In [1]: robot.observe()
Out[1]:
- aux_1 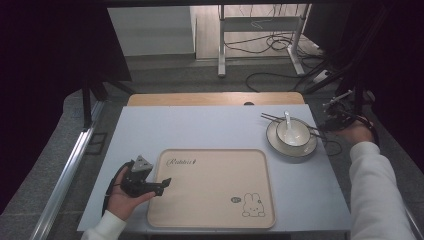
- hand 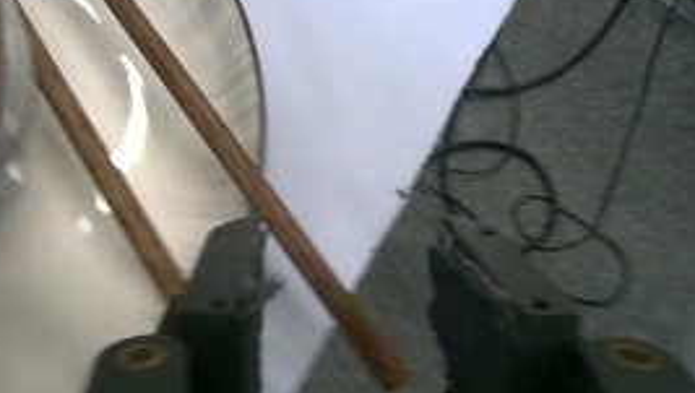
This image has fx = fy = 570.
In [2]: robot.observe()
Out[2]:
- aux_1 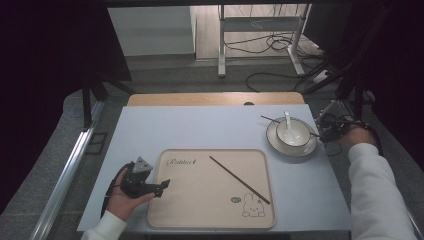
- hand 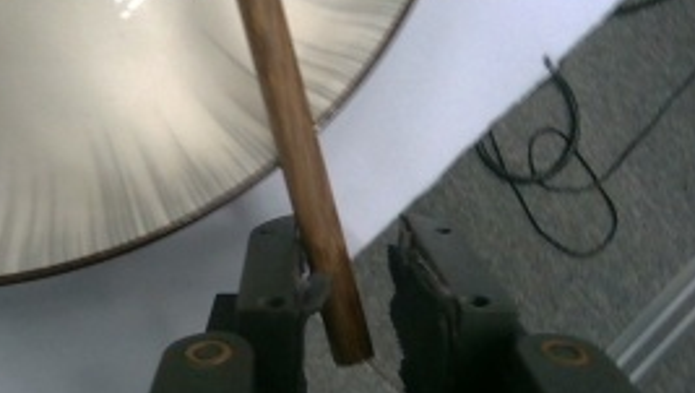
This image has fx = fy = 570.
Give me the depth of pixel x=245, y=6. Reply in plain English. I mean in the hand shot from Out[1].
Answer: The camera sees pixel x=245, y=6 at a depth of 0.185 m.
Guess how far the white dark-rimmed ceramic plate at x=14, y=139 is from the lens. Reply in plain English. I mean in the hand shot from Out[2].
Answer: Seen from the camera, the white dark-rimmed ceramic plate at x=14, y=139 lies at a depth of 0.101 m.
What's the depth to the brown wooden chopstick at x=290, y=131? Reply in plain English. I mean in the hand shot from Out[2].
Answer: Relative to the camera, the brown wooden chopstick at x=290, y=131 sits at a depth of 0.095 m.
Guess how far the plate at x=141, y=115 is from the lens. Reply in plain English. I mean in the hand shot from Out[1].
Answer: The distance between the camera and the plate at x=141, y=115 comes out to 0.156 m.
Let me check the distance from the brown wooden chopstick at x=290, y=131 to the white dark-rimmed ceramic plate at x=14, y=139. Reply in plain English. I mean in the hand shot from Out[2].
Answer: Going straight from the brown wooden chopstick at x=290, y=131 to the white dark-rimmed ceramic plate at x=14, y=139 covers 0.053 m.
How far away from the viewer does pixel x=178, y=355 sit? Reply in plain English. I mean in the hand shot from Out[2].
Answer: The estimated depth of pixel x=178, y=355 from the camera is 0.067 m.
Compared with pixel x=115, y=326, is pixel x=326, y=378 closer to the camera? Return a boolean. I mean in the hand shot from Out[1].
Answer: false
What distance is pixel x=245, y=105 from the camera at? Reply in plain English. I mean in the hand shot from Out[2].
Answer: The distance between the camera and pixel x=245, y=105 comes out to 0.109 m.
